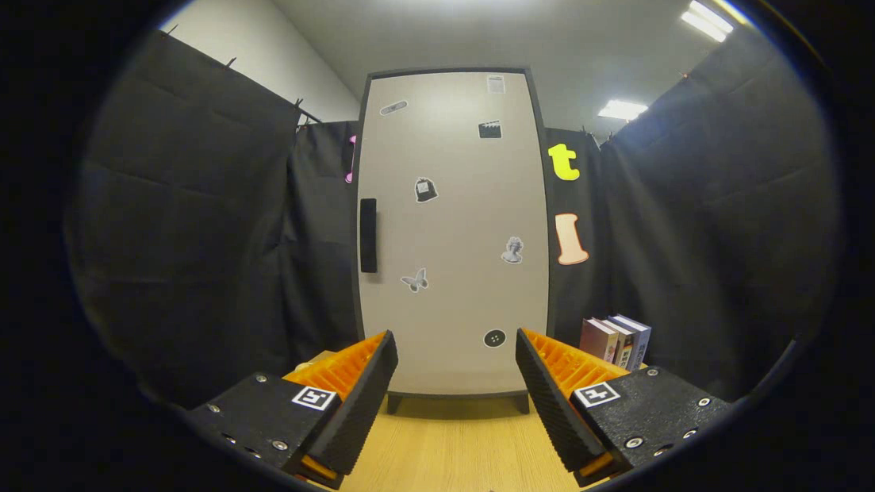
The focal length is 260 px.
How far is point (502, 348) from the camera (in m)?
0.435
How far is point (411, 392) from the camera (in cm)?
42.6
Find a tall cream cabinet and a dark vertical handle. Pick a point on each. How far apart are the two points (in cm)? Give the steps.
Tall cream cabinet: pixel (453, 233), depth ~ 46.2 cm
Dark vertical handle: pixel (367, 236), depth ~ 45.2 cm
Difference in the image plane ~ 15.6 cm
Depth difference = 46.2 - 45.2 = 1.0 cm
Distance = sqrt(difference in the image plane**2 + depth difference**2) = sqrt(15.6**2 + 1.0**2) = 15.6 cm
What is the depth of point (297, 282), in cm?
93.0
